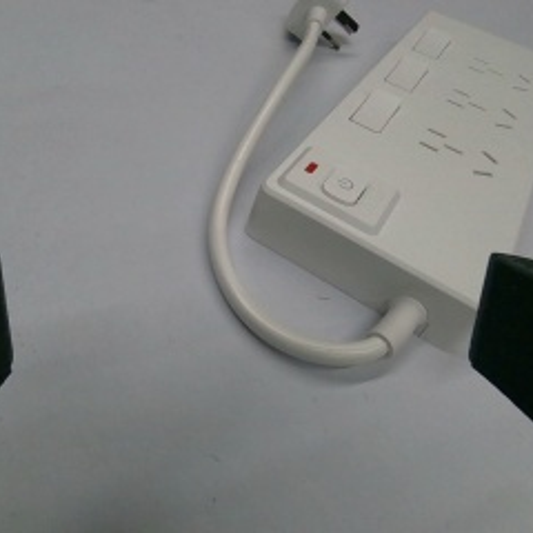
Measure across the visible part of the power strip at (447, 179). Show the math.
True size ~ 8.3 cm
Edge pixels: (323, 120), (522, 215)
Apparent size = sqrt((522 - 323)**2 + (215 - 120)**2) = 221 px
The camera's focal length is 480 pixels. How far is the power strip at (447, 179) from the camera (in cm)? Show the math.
Distance from the camera = focal length * true size / apparent size = 480 * 8.3 / 221 = 18.0 cm
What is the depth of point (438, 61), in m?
0.247
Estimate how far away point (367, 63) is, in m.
0.290
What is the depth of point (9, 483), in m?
0.122
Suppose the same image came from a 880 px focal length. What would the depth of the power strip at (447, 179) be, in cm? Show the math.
Distance from the camera = focal length * true size / apparent size = 880 * 8.3 / 221 = 33.0 cm
